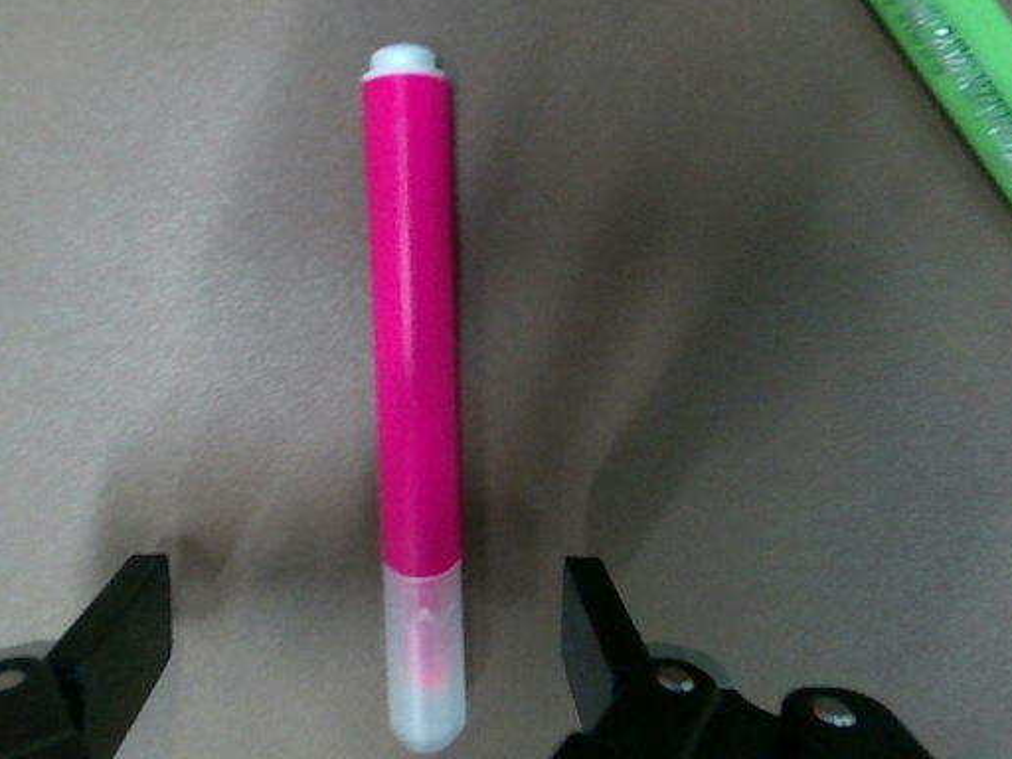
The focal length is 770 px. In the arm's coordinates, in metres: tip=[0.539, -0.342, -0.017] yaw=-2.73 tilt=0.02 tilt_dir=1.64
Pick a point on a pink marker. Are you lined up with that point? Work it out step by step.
Pink marker: pixel (406, 85)
Where the gripper would land: (367, 582)
Error right in the image: about 0.011 m
Error up in the image: about 0.101 m
Image right, in the arm's axes = (cos(yaw), sin(yaw)) = (cos(-2.73), sin(-2.73)) = (-0.916, -0.400)
Image up, in the arm's axes = (-sin(yaw), cos(yaw)) = (0.400, -0.916)
Move = error right * image right + error up * image up = 0.011 * (-0.916, -0.400) + 0.101 * (0.400, -0.916) = (0.030, -0.097) m
New position = tip + move = (0.539, -0.342) + (0.030, -0.097) = (0.569, -0.439) m
Length of the move = sqrt(0.030^2 + (-0.097)^2) = 0.102 m
Lined up (within 0.02 m)? 0.102 >= 0.02, so no
